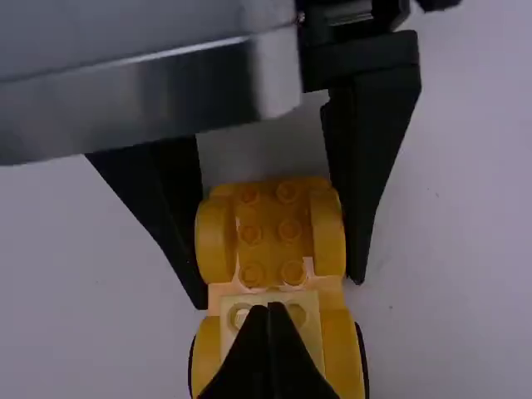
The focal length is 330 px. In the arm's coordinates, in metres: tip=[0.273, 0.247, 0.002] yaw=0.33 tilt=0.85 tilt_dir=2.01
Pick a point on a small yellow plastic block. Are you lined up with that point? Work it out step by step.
Small yellow plastic block: pixel (302, 303)
Going straight down, the gripper lands at: (282, 326)
Error right in the picture ~ 0.009 m
Error up in the picture ~ 0.005 m
Picture right, in the arm's axes = (cos(yaw), sin(yaw)) = (cos(0.33), sin(0.33)) = (0.946, 0.324)
Picture up, in the arm's axes = (-sin(yaw), cos(yaw)) = (-0.324, 0.946)
Move = error right * picture right + error up * picture up = 0.009 * (0.946, 0.324) + 0.005 * (-0.324, 0.946) = (0.007, 0.008) m
Target = tip + move = (0.273, 0.247) + (0.007, 0.008) = (0.280, 0.255) m
Distance to move = sqrt(0.007**2 + 0.008**2) = 0.011 m
Lined up (within 0.02 m)? 0.011 < 0.02, so yes
